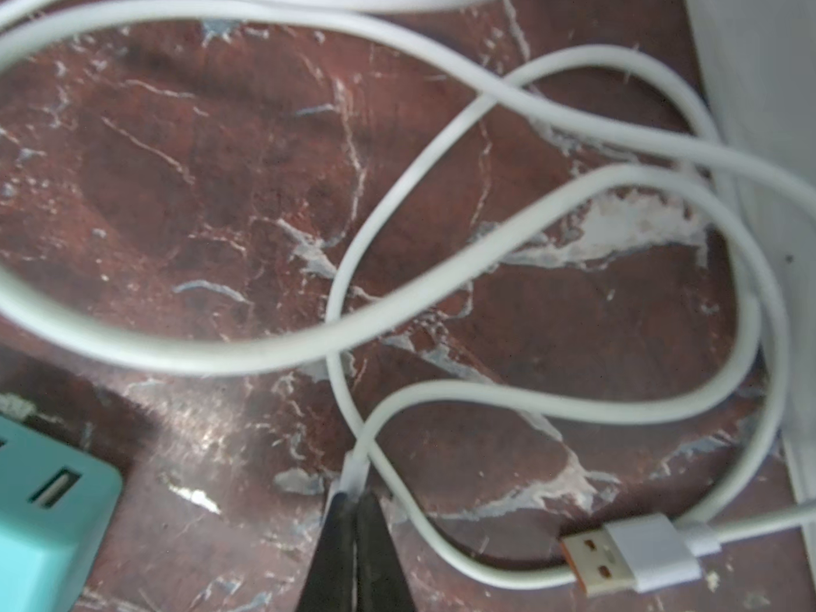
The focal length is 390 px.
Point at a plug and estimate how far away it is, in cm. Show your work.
Pixel: (636, 554)
Opposite edges: (573, 570), (715, 537)
Span in the image = √((715 - 573)² + (570 - 537)²) = 146 px
Real span ≈ 3.6 cm
Distance = focal length × real span / span in the image = 390 × 3.6 / 146 = 9.6 cm
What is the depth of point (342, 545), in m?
0.075
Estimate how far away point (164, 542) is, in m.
0.105
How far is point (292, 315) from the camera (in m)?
0.096
